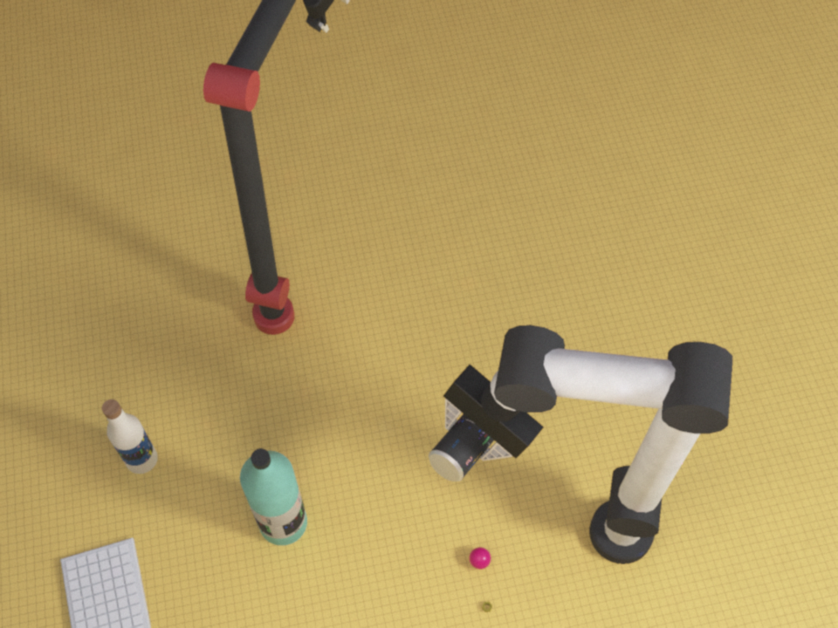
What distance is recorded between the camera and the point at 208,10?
265.1cm

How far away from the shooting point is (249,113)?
1.732m

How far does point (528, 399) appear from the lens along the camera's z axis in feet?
5.049

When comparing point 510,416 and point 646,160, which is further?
point 646,160

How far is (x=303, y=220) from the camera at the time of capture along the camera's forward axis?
92.66 inches

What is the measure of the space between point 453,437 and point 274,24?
0.708 m

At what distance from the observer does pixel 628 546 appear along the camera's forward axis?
6.444 ft

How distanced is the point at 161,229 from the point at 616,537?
112.3 cm

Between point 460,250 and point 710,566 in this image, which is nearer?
point 710,566

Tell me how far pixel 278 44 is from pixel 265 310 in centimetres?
75.4

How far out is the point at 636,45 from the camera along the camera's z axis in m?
2.583

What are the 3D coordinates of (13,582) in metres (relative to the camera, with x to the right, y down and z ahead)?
(-0.718, 0.475, 1.980)

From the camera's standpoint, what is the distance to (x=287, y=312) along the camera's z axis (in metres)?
2.204

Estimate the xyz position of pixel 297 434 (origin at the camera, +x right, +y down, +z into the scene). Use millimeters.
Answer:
(-230, 229, 2113)

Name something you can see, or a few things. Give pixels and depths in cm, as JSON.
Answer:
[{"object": "ball", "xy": [480, 558], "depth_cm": 195.3}, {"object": "can", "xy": [459, 449], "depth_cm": 174.2}]

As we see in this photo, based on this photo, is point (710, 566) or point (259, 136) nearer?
point (710, 566)

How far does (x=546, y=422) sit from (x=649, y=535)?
340 mm

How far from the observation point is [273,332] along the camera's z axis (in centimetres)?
220.7
